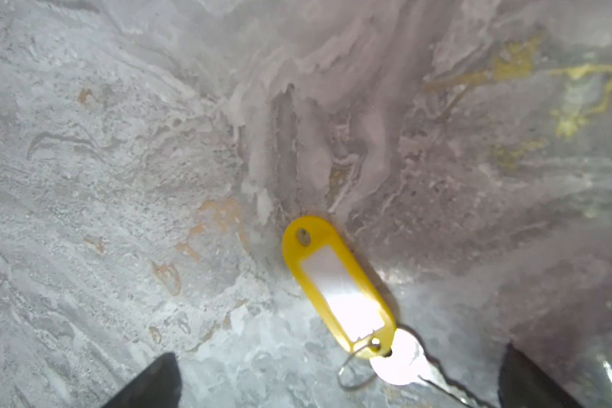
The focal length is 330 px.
If the photo is cropped starting at the upper edge, would the yellow tag @ [346, 300] be removed before the small key @ [405, 368]? Answer: yes
If this image were split down the middle into two tiles, which tile would hold the small key @ [405, 368], right or left? Answer: right
After spinning the image a half circle, would the small key @ [405, 368] lie left or right of centre? Answer: left
